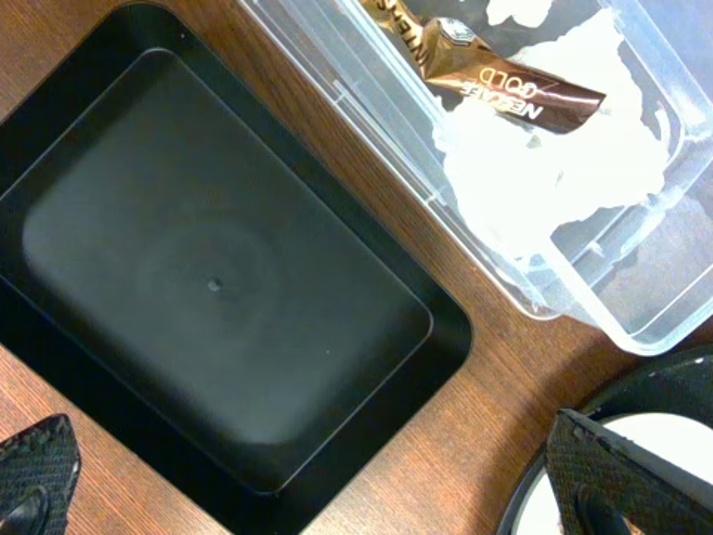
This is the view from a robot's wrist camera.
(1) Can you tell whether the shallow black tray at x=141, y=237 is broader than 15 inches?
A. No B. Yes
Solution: A
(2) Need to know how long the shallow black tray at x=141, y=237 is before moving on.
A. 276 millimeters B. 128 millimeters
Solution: A
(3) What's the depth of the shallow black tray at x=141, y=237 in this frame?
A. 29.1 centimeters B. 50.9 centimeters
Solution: A
